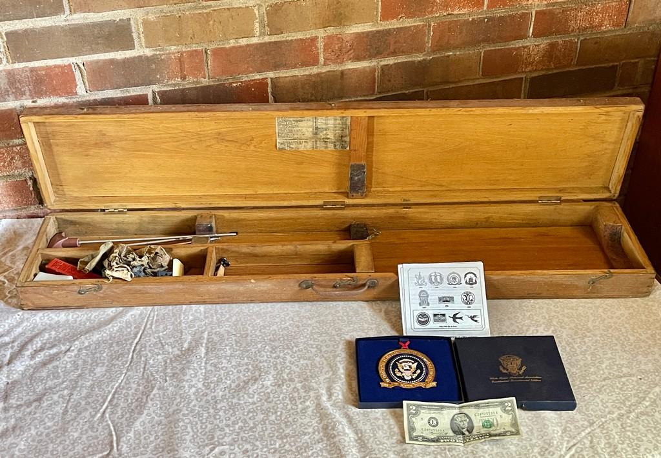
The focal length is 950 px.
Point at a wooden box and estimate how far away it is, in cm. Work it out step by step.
Location: (332, 190)
Edge pixels: (46, 199), (614, 195)
Size in pixels = sqrt((614 - 46)^2 + (199 - 195)^2) = 568 px
Physical size: about 89.7 cm
Distance from the camera = focal length * physical size / size in pixels = 950 * 89.7 / 568 = 150.0 cm
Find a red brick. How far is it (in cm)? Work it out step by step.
Location: (70, 40)
Edge pixels: (7, 46), (132, 33)
Size in pixels = sqrt((132 - 7)^2 + (46 - 33)^2) = 126 px
Physical size: about 18.9 cm
Distance from the camera = focal length * physical size / size in pixels = 950 * 18.9 / 126 = 142.5 cm
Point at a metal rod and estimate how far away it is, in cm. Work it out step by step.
Location: (157, 238)
Edge pixels: (80, 242), (237, 235)
Size in pixels = sqrt((237 - 80)^2 + (242 - 235)^2) = 157 px
Physical size: about 24.7 cm
Distance from the camera = focal length * physical size / size in pixels = 950 * 24.7 / 157 = 149.5 cm
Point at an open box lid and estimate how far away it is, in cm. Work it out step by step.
Location: (331, 153)
Edge pixels: (35, 158), (632, 144)
Size in pixels = sqrt((632 - 35)^2 + (158 - 144)^2) = 597 px
Physical size: about 93.9 cm
Distance from the camera = focal length * physical size / size in pixels = 950 * 93.9 / 597 = 149.4 cm
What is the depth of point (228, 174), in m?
1.51
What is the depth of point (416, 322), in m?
1.36
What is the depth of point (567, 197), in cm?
154.6
